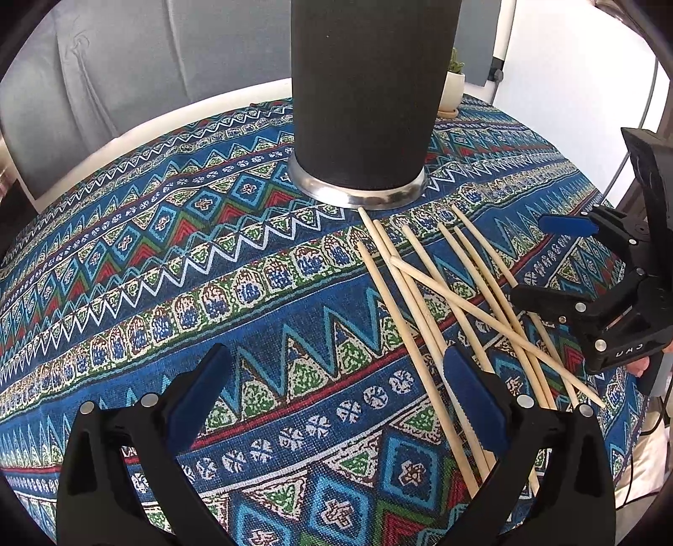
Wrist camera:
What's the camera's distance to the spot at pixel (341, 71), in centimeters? 10.6 cm
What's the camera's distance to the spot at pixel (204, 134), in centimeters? 24.8 cm
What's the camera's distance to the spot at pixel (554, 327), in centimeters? 12.5 cm
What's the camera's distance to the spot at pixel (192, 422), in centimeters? 6.7 cm
